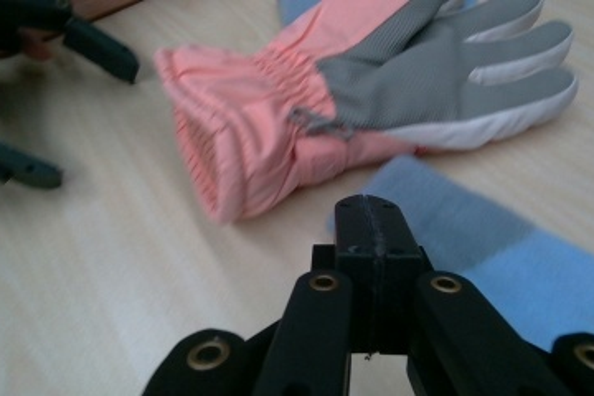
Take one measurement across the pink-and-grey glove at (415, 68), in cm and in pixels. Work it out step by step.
Real size ≈ 21.2 cm
Endpoints: (179, 141), (564, 23)
Size in pixels = √((564 − 179)² + (141 − 23)²) = 403 px
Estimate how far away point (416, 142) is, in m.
0.16
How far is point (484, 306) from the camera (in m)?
0.06
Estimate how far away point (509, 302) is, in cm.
14.2
